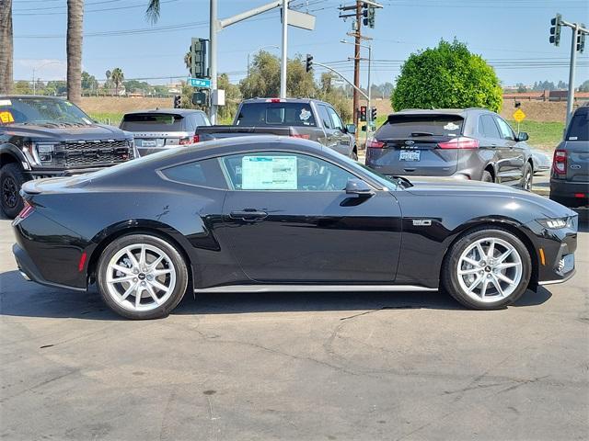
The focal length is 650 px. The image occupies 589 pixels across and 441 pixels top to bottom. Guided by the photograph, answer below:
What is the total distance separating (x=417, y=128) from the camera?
9.69m

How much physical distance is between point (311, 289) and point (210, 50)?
1525 cm

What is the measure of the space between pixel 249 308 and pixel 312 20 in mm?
19118

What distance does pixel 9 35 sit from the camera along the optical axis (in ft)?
66.1

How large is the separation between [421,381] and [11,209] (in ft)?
28.4

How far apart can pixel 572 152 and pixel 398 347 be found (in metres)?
6.16

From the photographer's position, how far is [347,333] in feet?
16.3

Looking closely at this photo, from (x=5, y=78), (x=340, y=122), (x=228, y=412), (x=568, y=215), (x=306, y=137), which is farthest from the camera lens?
(x=5, y=78)

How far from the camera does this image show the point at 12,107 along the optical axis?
11336 mm

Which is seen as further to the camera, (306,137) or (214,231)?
(306,137)

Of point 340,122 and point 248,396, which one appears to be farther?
point 340,122

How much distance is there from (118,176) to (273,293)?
1766mm

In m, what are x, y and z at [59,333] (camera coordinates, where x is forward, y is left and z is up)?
(5.02, 1.82, -0.88)

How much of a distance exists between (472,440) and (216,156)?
3.16m

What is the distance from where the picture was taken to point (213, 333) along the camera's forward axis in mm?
5000

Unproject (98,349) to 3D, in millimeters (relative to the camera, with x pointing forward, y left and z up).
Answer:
(4656, 1403, -928)

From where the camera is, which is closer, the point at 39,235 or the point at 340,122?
the point at 39,235

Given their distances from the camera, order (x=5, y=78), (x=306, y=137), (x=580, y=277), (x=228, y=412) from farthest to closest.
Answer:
(x=5, y=78) → (x=306, y=137) → (x=580, y=277) → (x=228, y=412)

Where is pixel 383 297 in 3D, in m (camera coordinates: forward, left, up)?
(5.89, -0.81, -0.70)

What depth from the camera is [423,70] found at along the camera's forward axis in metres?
35.9

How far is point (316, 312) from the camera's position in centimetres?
547

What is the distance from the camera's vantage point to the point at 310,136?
11453mm

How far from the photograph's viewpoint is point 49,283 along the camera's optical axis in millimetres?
5359
